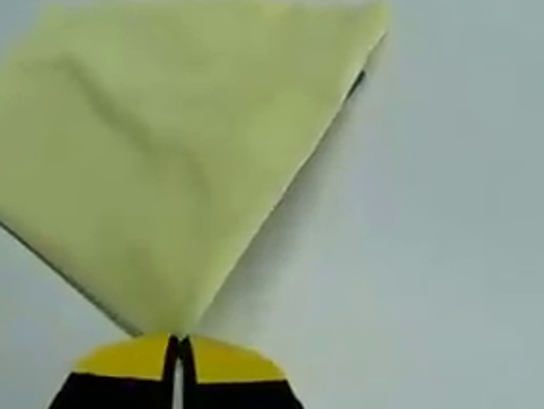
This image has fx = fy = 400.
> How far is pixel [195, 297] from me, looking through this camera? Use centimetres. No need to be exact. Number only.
14
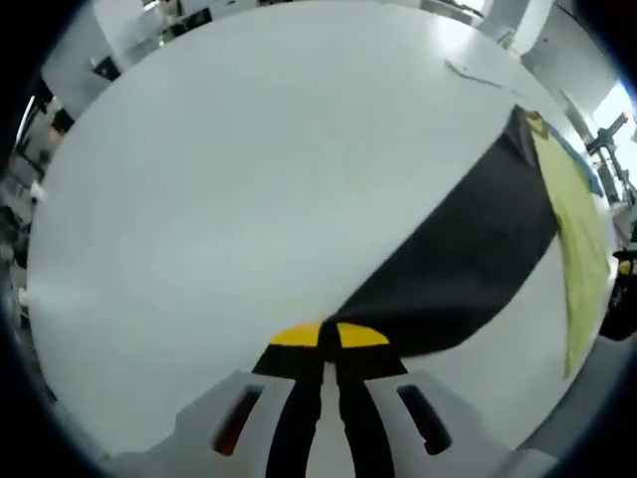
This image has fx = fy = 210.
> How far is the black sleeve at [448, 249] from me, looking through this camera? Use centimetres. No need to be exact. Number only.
13
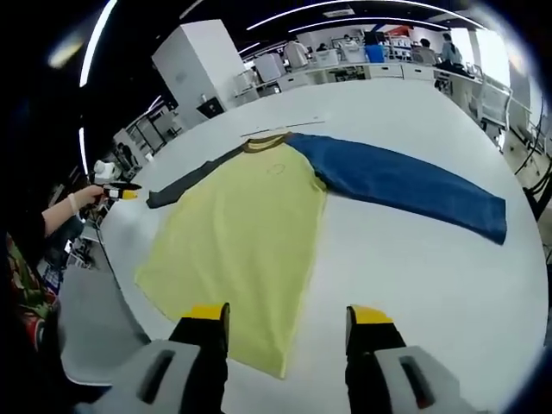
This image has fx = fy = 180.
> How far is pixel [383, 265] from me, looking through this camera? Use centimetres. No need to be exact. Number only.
15
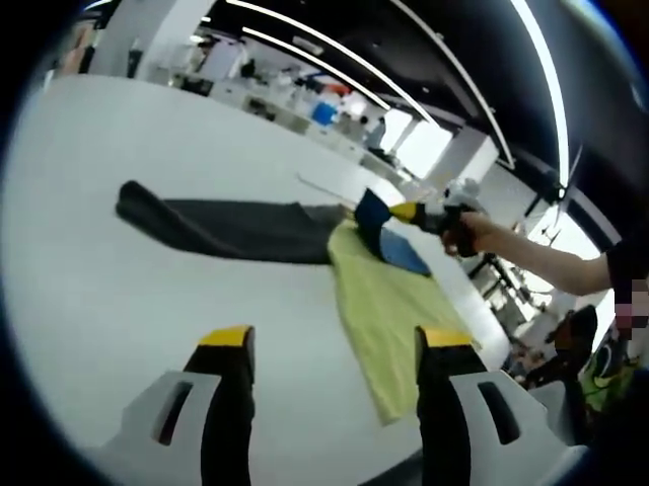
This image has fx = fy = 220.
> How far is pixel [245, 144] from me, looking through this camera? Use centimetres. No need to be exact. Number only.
51
